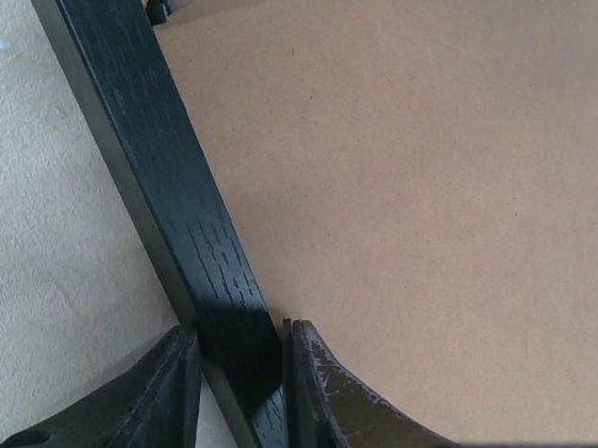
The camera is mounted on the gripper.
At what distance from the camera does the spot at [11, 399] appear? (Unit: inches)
approx. 5.2 inches
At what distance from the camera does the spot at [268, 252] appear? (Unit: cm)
approx. 15.4 centimeters
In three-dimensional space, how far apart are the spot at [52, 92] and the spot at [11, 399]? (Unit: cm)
approx. 8.1 centimeters
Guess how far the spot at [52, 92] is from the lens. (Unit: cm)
approx. 13.5 centimeters
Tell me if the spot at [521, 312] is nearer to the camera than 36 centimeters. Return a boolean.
true
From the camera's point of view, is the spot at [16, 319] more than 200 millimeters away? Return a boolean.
false
